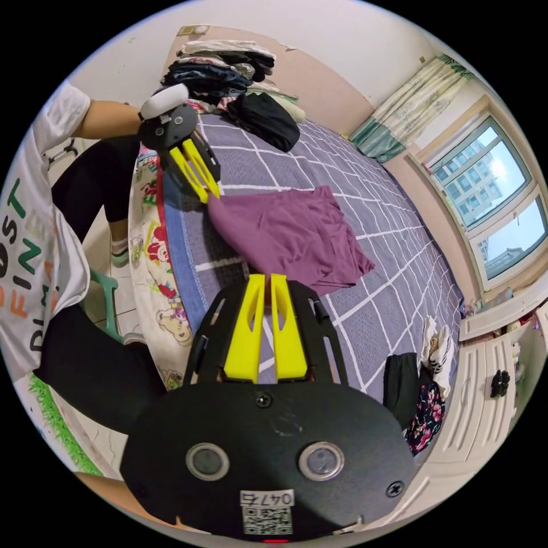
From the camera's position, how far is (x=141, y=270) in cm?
21.2

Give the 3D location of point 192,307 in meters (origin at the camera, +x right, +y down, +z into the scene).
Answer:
(-0.118, 0.044, 0.213)

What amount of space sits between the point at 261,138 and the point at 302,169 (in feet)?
0.674

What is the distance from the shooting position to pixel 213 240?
0.262 metres

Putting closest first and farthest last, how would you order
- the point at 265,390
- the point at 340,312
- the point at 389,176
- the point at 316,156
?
the point at 265,390
the point at 340,312
the point at 316,156
the point at 389,176

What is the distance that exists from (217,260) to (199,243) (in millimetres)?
43

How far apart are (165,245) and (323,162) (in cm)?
70.5

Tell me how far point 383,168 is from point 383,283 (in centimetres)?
176.4

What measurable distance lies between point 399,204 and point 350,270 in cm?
124.7

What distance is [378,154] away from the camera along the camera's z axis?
1212 millimetres

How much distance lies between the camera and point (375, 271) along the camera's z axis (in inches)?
18.21

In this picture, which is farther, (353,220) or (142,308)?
(353,220)

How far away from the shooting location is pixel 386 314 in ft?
1.351

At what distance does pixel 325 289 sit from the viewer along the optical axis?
1.097ft

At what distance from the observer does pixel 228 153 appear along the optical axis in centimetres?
36.3

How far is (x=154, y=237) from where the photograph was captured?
0.743ft

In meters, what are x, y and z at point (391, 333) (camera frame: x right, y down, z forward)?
(0.362, 0.169, 0.397)

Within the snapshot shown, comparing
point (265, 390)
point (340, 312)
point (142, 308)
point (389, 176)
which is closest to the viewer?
point (265, 390)

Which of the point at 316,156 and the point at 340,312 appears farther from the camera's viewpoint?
the point at 316,156

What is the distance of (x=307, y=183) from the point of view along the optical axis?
1.510 ft

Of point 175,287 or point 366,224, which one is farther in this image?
point 366,224

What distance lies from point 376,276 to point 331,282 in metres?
0.229

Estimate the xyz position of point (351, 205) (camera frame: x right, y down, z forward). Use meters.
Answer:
(0.304, -0.282, 0.541)
